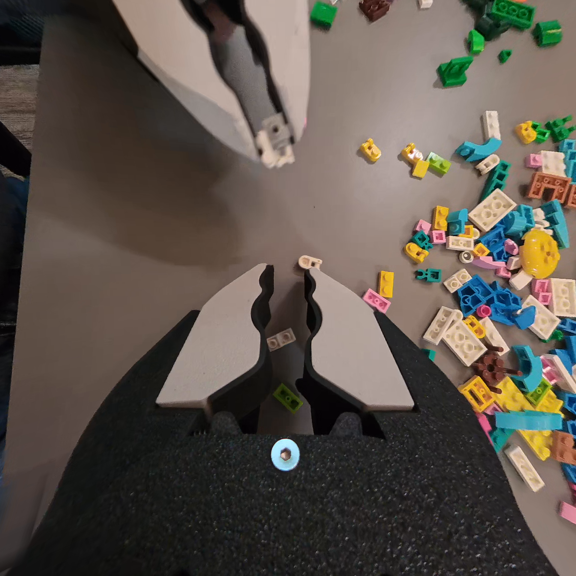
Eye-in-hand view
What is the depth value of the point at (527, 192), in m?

0.164 m

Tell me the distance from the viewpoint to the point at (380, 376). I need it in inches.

2.7 in

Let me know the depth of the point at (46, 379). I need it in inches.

5.3 in

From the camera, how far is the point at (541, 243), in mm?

150 mm

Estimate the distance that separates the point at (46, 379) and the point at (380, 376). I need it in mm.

176 mm

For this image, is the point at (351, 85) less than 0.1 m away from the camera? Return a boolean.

false

